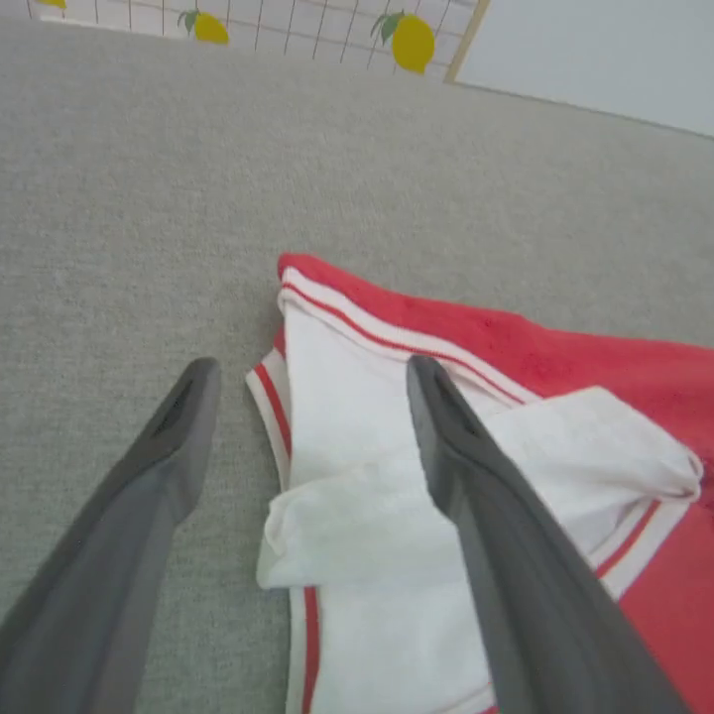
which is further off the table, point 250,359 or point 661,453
point 661,453
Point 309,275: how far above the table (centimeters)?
1.7 cm
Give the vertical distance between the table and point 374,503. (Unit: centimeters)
1.6 cm
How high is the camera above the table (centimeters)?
15.5 cm
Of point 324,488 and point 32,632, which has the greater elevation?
point 32,632
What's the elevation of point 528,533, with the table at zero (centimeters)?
9.4 cm
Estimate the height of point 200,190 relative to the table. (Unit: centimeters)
0.0 cm
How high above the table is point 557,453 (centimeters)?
2.4 cm
